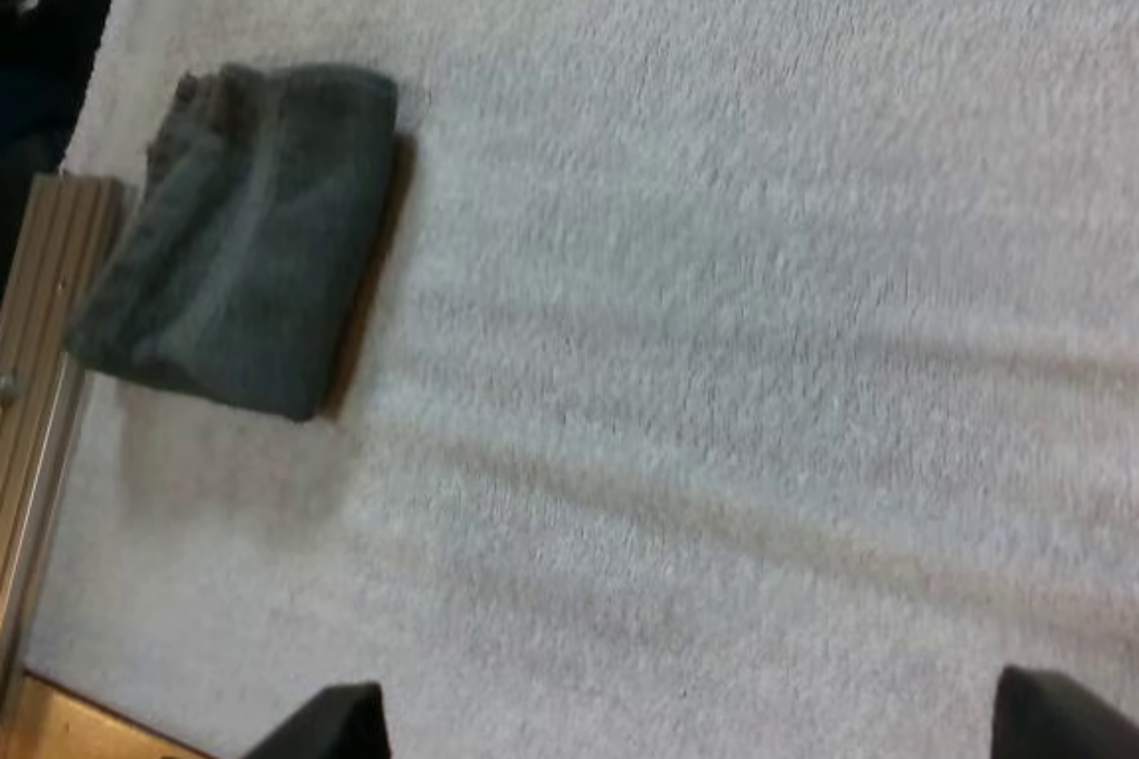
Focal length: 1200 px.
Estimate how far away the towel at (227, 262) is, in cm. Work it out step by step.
Actual size ≈ 14.8 cm
Edge pixels: (188, 392), (287, 69)
Apparent size = √((287 - 188)² + (392 - 69)²) = 338 px
Distance = focal length · actual size / apparent size = 1200 · 14.8 / 338 = 52.5 cm
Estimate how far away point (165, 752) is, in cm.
56.0
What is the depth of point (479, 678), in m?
0.462
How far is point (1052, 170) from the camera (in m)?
0.362
